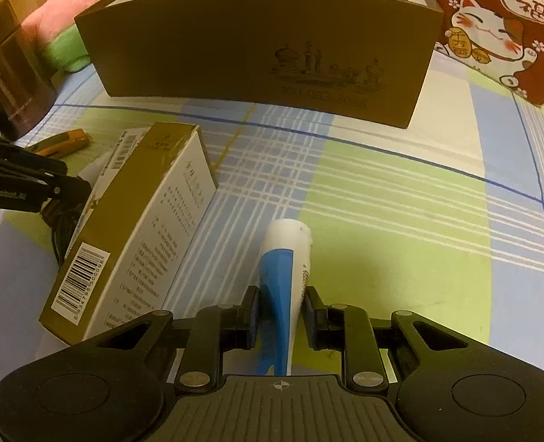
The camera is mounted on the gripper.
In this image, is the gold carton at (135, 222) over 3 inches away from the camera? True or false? true
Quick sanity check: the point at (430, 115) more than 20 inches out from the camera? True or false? false
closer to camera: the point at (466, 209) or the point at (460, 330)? the point at (460, 330)
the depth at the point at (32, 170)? 5.8 inches
